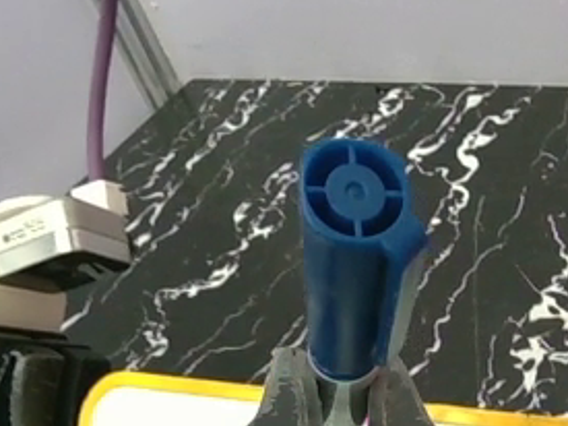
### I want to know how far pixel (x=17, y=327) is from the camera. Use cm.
About 33.8cm.

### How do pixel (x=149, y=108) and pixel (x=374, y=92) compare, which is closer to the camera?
Pixel (x=374, y=92).

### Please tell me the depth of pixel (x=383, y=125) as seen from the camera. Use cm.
About 69.5cm.

